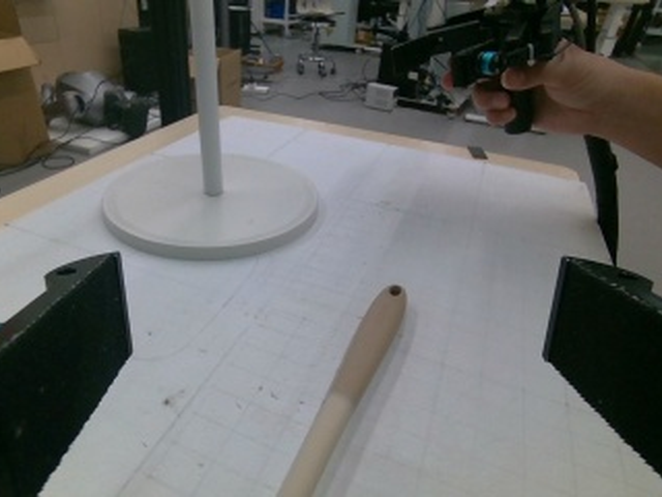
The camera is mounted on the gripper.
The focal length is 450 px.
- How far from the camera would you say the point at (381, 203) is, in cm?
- The depth is 47.8 centimetres.
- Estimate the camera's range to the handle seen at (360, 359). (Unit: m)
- About 0.276 metres from the camera.
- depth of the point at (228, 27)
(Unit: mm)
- About 3304 millimetres.
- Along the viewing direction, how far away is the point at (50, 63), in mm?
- Roughly 2452 millimetres.
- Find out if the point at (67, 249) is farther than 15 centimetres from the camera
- yes
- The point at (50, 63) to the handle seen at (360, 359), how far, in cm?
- About 295.5 centimetres apart.
